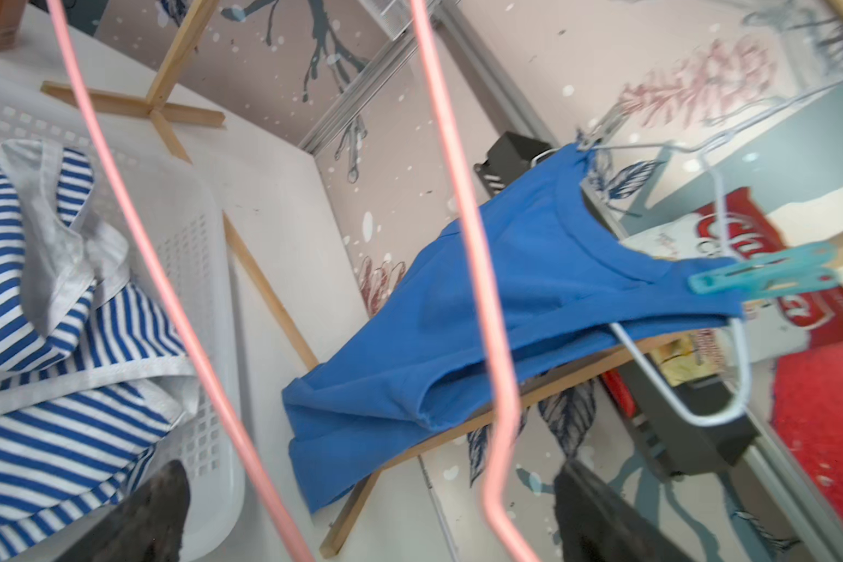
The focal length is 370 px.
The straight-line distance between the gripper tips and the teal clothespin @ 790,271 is 24.2 centimetres.
